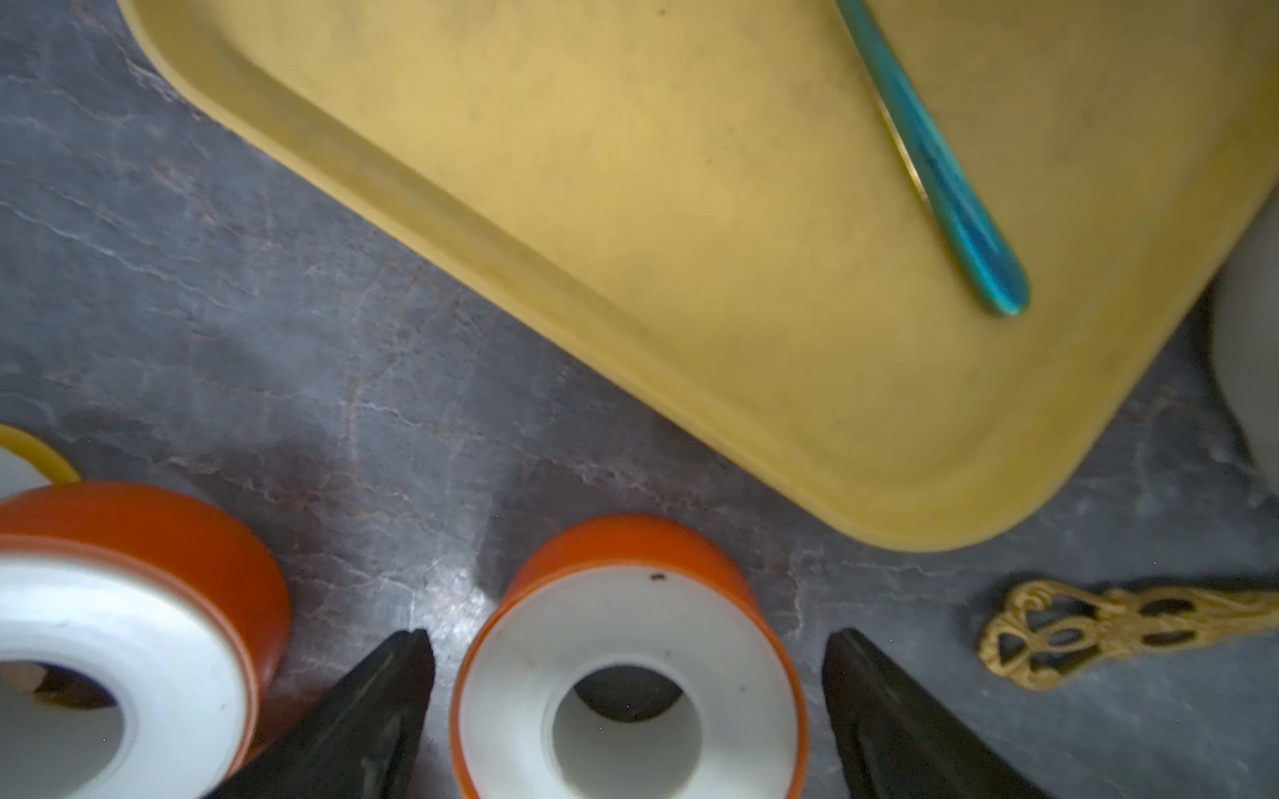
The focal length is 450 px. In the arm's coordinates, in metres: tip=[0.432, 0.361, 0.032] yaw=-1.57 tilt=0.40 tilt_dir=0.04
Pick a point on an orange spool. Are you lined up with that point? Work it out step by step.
Orange spool: at (622, 602)
Going straight down, the gripper lands at: (629, 653)
Offset right in the picture ≈ -0.001 m
Offset up in the picture ≈ 0.013 m
Picture right, in the arm's axes = (cos(yaw), sin(yaw)) = (cos(-1.57), sin(-1.57)) = (0.001, -1.000)
Picture up, in the arm's axes = (-sin(yaw), cos(yaw)) = (1.000, 0.001)
Move = offset right * picture right + offset up * picture up = -0.001 * (0.001, -1.000) + 0.013 * (1.000, 0.001) = (0.013, 0.001) m
Target = tip + move = (0.432, 0.361) + (0.013, 0.001) = (0.445, 0.362) m
Length of the move = sqrt(0.013^2 + 0.001^2) = 0.013 m
Lined up (within 0.02 m)? 0.013 < 0.02, so yes
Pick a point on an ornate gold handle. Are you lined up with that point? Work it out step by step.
Ornate gold handle: at (1108, 622)
Going straight down, the gripper lands at: (629, 653)
Offset right in the picture ≈ 0.114 m
Offset up in the picture ≈ 0.001 m
Picture right, in the arm's axes = (cos(yaw), sin(yaw)) = (cos(-1.57), sin(-1.57)) = (0.001, -1.000)
Picture up, in the arm's axes = (-sin(yaw), cos(yaw)) = (1.000, 0.001)
Move = offset right * picture right + offset up * picture up = 0.114 * (0.001, -1.000) + 0.001 * (1.000, 0.001) = (0.001, -0.114) m
Target = tip + move = (0.432, 0.361) + (0.001, -0.114) = (0.433, 0.247) m
Length of the move = sqrt(0.001^2 + (-0.114)^2) = 0.114 m
Lined up (within 0.02 m)? 0.114 >= 0.02, so no
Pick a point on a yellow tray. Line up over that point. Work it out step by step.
Yellow tray: at (693, 277)
Going straight down, the gripper lands at: (629, 653)
Offset right in the picture ≈ 0.014 m
Offset up in the picture ≈ 0.076 m
Picture right, in the arm's axes = (cos(yaw), sin(yaw)) = (cos(-1.57), sin(-1.57)) = (0.001, -1.000)
Picture up, in the arm's axes = (-sin(yaw), cos(yaw)) = (1.000, 0.001)
Move = offset right * picture right + offset up * picture up = 0.014 * (0.001, -1.000) + 0.076 * (1.000, 0.001) = (0.076, -0.014) m
Target = tip + move = (0.432, 0.361) + (0.076, -0.014) = (0.508, 0.347) m
Length of the move = sqrt(0.076^2 + (-0.014)^2) = 0.077 m
Lined up before the move (within 0.02 m)? 0.077 >= 0.02, so no
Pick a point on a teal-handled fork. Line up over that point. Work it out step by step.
Teal-handled fork: at (948, 172)
Going straight down, the gripper lands at: (629, 653)
Offset right in the picture ≈ 0.068 m
Offset up in the picture ≈ 0.096 m
Picture right, in the arm's axes = (cos(yaw), sin(yaw)) = (cos(-1.57), sin(-1.57)) = (0.001, -1.000)
Picture up, in the arm's axes = (-sin(yaw), cos(yaw)) = (1.000, 0.001)
Move = offset right * picture right + offset up * picture up = 0.068 * (0.001, -1.000) + 0.096 * (1.000, 0.001) = (0.096, -0.068) m
Target = tip + move = (0.432, 0.361) + (0.096, -0.068) = (0.528, 0.293) m
Length of the move = sqrt(0.096^2 + (-0.068)^2) = 0.118 m
Lined up before the move (within 0.02 m)? 0.118 >= 0.02, so no
